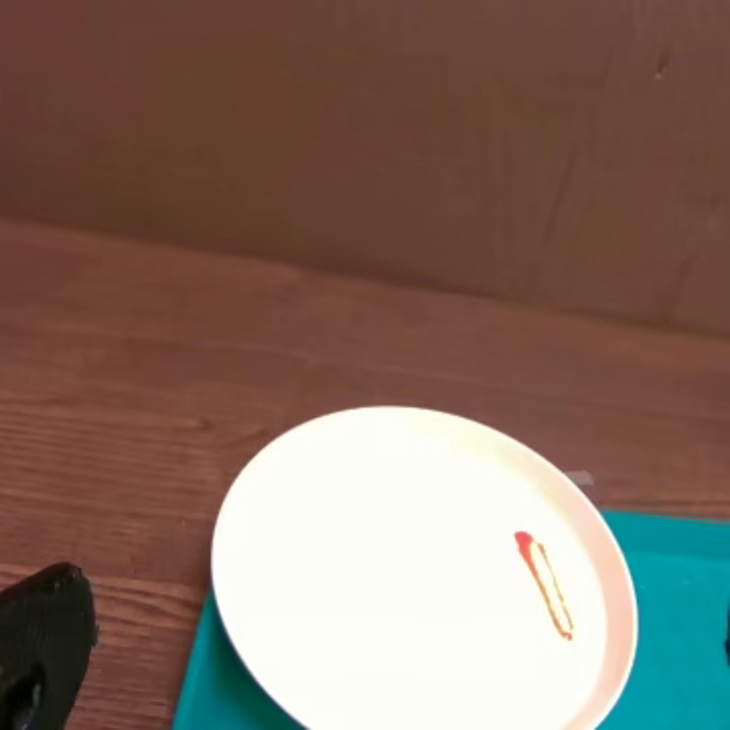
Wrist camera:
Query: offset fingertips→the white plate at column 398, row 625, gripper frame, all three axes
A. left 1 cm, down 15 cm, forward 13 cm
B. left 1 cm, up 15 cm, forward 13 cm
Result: A
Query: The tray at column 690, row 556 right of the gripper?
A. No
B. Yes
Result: B
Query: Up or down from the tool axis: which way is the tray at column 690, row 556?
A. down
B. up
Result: A
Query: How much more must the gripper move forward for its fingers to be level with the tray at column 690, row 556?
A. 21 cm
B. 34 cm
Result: A
